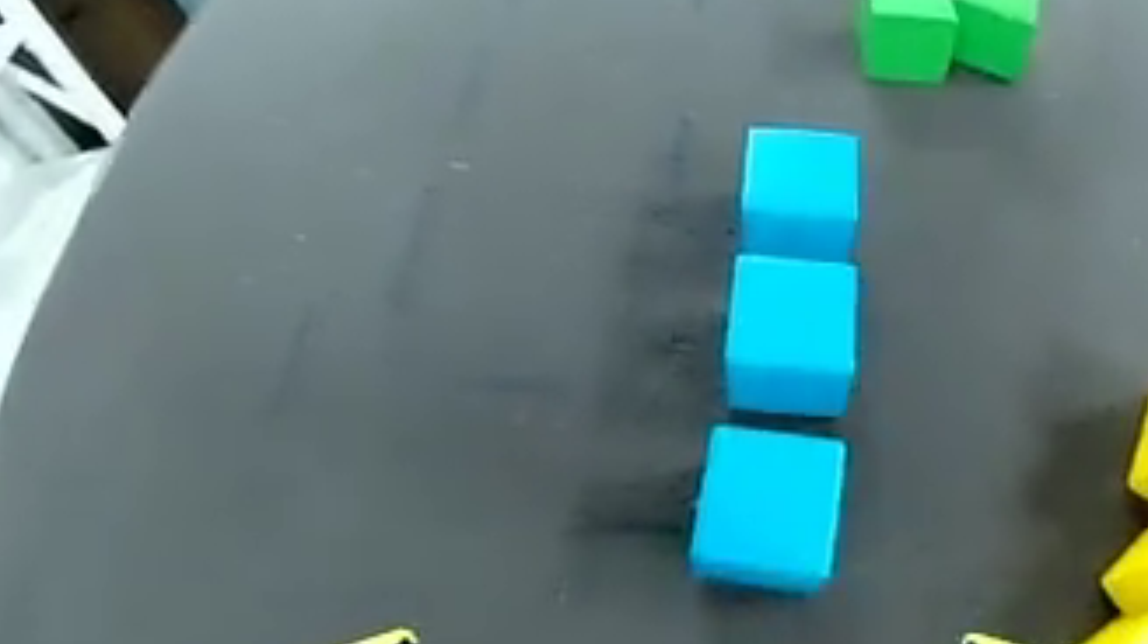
Rejecting the object shown lower in the frame, which of the green cube near (911, 26) or the blue cube near (771, 498) would be chosen?
[A] the blue cube
[B] the green cube
[B]
In the picture, is moving to the green cube near (911, 26) from the centre a move away from or towards the left edge?
[A] towards
[B] away from
[B]
